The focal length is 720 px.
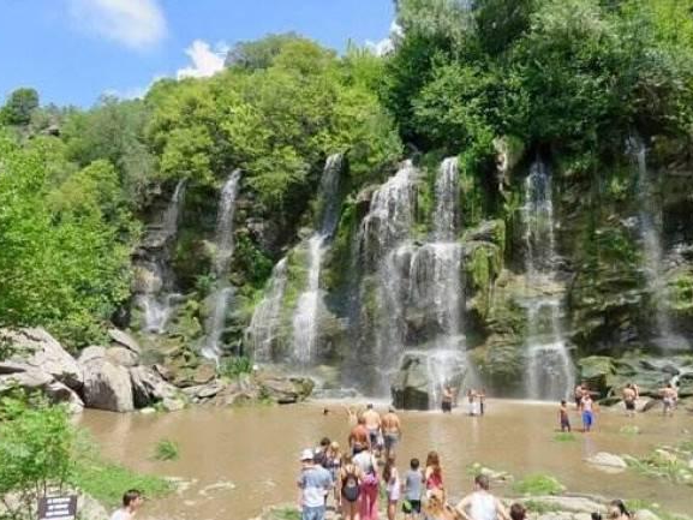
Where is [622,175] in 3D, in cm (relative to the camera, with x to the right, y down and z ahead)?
(1351, -411, 3478)

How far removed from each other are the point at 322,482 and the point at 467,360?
22954mm

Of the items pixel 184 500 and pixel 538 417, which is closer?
pixel 184 500

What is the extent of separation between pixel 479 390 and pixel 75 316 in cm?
1844

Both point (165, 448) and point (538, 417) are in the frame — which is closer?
point (165, 448)

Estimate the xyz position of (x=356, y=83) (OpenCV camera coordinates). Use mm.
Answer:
(805, -14767, 59807)

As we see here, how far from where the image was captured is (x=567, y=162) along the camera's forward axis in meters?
36.3

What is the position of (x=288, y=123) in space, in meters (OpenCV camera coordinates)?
(-4.15, -9.86, 51.56)

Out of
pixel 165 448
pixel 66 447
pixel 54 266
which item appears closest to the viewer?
pixel 66 447

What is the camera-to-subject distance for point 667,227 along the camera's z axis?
33.4 meters

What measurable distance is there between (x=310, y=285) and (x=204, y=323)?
8085 millimetres

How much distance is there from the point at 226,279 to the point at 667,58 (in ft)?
94.5

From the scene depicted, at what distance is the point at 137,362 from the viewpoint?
3788 centimetres

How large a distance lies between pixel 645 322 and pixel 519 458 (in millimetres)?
15455

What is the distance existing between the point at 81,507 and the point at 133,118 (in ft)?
202

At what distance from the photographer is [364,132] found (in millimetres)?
44988

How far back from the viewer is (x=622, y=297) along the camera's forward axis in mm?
32541

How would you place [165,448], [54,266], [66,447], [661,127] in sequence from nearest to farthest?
1. [66,447]
2. [165,448]
3. [54,266]
4. [661,127]

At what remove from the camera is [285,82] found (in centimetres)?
5357

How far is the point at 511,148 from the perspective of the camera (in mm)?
37661

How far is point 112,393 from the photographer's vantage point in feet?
102

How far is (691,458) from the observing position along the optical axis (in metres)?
18.7

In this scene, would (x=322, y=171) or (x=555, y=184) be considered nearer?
(x=555, y=184)
